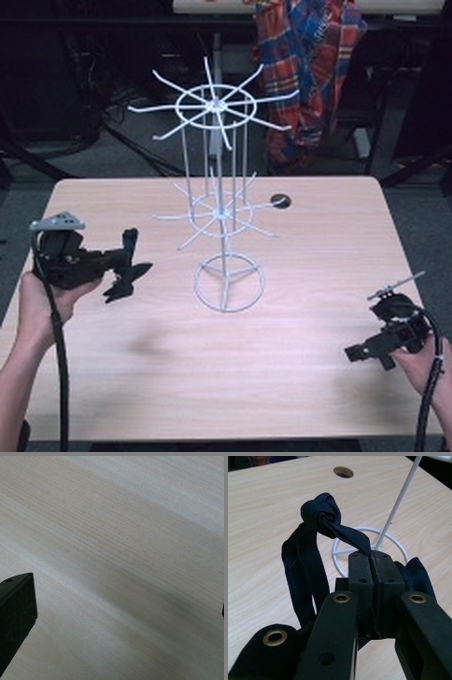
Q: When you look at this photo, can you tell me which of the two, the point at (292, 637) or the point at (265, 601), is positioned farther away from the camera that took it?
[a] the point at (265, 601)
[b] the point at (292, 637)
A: a
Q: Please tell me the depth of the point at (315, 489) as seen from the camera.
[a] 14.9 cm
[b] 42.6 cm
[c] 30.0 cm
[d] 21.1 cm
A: b
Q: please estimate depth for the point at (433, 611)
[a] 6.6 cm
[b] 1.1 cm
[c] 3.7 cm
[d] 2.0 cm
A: a
